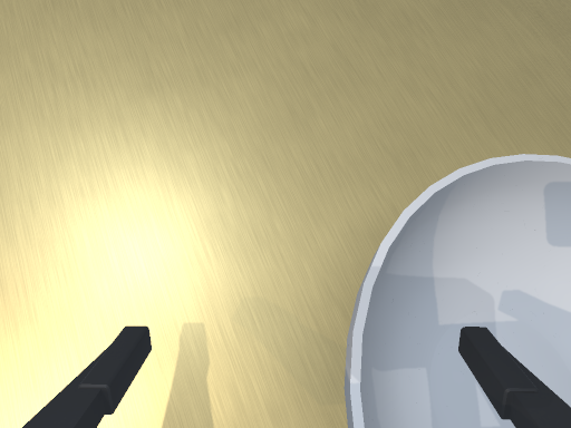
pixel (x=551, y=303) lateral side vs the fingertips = right
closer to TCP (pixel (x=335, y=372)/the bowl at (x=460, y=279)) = pixel (x=335, y=372)
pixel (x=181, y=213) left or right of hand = left
